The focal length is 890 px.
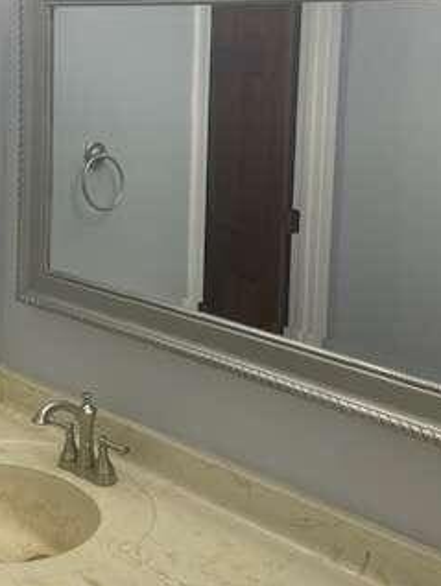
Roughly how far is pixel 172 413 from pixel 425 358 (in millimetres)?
579

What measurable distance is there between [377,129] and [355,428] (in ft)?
1.62

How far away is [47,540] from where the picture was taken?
71.7 inches

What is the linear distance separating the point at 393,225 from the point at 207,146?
41cm

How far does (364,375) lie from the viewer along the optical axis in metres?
1.46

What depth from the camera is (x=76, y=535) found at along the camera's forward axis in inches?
69.6

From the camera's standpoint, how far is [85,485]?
1774mm

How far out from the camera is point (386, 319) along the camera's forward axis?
4.72ft

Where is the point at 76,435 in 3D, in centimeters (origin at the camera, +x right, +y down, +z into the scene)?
(-29, 29, 183)

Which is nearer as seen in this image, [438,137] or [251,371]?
[438,137]

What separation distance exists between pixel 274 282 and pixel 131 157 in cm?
44

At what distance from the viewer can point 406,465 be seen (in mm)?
1454

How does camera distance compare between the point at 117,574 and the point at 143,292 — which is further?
the point at 143,292

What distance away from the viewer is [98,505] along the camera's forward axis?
1.70m

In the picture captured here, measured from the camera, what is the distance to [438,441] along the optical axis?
139cm

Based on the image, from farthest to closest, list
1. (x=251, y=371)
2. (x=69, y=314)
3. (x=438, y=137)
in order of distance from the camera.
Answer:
1. (x=69, y=314)
2. (x=251, y=371)
3. (x=438, y=137)

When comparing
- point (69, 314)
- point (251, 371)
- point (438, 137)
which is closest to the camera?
point (438, 137)

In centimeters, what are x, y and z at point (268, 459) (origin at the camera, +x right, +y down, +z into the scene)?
(9, 30, 164)

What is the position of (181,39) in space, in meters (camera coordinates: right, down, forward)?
(-0.07, -0.48, 1.64)

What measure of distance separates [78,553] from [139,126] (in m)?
0.81

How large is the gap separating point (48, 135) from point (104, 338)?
0.46 metres

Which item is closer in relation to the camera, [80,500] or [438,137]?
[438,137]

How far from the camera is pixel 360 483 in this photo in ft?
4.97
